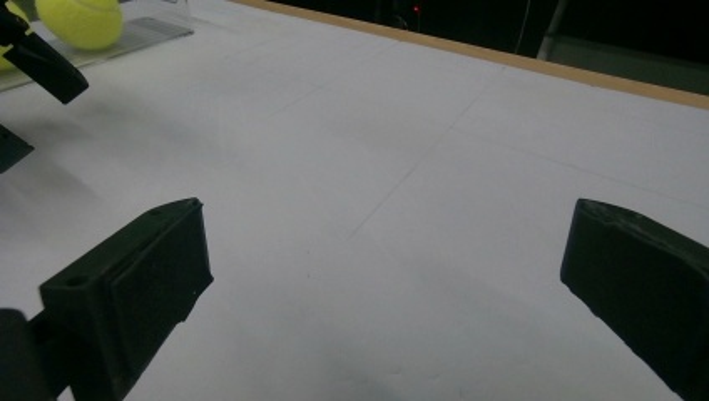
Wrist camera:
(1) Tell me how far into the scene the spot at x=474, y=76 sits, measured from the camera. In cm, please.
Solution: 34.0 centimeters.
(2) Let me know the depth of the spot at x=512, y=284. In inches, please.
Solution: 6.5 inches.
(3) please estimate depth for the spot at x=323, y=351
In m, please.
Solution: 0.140 meters.
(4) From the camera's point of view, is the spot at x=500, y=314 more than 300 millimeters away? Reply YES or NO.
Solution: NO.
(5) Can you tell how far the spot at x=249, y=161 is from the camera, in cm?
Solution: 23.2 centimeters.
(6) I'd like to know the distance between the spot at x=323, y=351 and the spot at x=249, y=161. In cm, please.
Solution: 13.6 centimeters.
